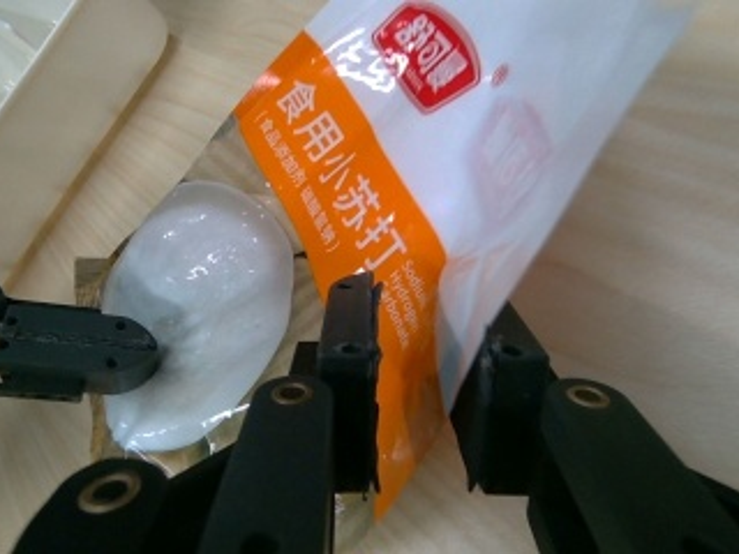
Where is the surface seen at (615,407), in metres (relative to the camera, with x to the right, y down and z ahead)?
(0.032, 0.017, 0.066)

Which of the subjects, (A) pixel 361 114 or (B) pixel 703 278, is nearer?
(B) pixel 703 278

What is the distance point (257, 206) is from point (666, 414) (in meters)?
0.12

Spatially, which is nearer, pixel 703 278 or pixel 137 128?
pixel 703 278

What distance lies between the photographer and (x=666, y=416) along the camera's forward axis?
109mm

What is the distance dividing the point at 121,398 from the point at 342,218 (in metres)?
0.09

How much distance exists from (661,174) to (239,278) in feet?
0.39

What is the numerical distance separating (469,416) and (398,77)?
0.338ft

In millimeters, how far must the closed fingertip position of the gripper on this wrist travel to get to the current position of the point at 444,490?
50

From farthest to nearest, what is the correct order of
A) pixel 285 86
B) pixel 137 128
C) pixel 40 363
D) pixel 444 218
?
pixel 137 128, pixel 285 86, pixel 40 363, pixel 444 218

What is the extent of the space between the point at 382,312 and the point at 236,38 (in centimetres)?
20.0

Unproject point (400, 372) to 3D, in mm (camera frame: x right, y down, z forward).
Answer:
(6, 18, 96)

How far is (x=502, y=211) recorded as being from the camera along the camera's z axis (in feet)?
0.31

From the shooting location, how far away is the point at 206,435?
0.412 feet

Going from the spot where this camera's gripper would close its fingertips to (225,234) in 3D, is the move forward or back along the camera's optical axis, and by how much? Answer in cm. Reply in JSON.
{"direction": "forward", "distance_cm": 4.6}

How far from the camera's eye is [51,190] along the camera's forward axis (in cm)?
25.8

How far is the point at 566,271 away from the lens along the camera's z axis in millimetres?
130

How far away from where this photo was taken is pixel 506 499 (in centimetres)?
11.8

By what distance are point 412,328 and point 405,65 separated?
0.08 metres

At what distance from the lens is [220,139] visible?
17.2cm

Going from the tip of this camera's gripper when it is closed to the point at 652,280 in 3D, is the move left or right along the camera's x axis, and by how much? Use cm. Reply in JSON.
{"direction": "right", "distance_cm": 6.0}

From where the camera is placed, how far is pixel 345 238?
5.42 inches

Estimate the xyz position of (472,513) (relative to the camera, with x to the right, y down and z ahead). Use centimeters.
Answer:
(2.5, 5.7, 12.1)

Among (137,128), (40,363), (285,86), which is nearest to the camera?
(40,363)

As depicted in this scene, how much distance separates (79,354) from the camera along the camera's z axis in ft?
0.45

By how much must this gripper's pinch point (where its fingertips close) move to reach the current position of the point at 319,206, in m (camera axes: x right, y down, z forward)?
(-0.021, -0.027, 0.035)

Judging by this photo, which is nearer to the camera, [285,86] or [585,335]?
[585,335]
